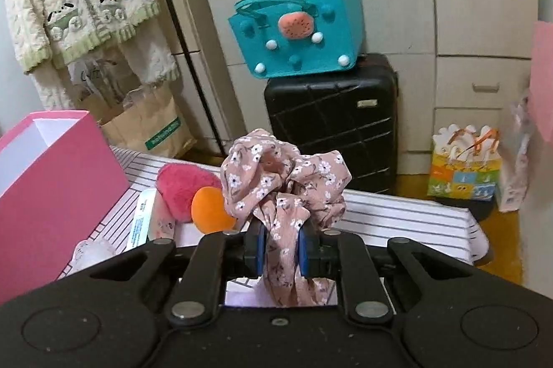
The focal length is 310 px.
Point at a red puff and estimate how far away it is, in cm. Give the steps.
Position in the image: (178, 181)
Endpoints: (166, 205), (200, 168)
Apparent size = sqrt((200 - 166)**2 + (205 - 168)**2) = 50 px
Actual size ~ 4.6 cm
Depth = focal length * actual size / apparent size = 310 * 4.6 / 50 = 28.5 cm
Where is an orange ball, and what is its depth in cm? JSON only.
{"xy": [210, 217], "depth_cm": 24.2}
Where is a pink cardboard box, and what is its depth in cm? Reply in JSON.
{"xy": [36, 195], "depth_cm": 22.6}
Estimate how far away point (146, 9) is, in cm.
93.2
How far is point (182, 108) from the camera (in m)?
1.368
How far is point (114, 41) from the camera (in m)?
0.914
